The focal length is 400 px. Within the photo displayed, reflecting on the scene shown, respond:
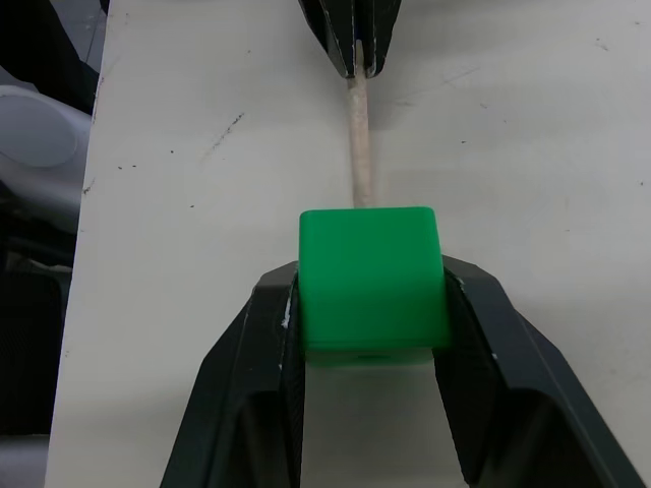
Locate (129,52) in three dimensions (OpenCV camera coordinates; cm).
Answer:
(-6.9, -6.7, 14.0)

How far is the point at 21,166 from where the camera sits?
27.5cm

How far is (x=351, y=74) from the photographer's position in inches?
4.14

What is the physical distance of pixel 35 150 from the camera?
0.28m

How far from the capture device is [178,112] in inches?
5.07

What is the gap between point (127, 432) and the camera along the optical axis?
0.300 ft

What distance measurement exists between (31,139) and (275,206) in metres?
0.27

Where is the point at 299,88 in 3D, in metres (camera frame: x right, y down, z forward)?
(-0.008, -0.049, 0.130)

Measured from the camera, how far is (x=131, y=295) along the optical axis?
0.343 ft

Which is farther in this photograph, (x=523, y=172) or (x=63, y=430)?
(x=523, y=172)

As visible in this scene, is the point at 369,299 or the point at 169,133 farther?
the point at 169,133

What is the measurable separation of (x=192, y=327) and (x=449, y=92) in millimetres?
103

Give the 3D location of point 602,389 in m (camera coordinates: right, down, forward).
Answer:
(0.064, 0.034, 0.090)

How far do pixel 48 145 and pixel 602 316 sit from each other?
1.128 ft

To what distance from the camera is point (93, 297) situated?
0.10 metres

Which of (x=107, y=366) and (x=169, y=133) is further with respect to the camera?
(x=169, y=133)

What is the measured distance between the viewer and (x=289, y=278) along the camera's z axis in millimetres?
81

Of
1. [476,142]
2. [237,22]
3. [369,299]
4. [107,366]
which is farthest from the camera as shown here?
[237,22]

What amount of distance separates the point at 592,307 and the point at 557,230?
0.02 meters

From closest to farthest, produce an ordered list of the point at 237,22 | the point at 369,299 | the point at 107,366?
the point at 369,299 → the point at 107,366 → the point at 237,22

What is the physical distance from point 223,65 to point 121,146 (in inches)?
1.74

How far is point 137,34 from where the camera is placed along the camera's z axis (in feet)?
0.47
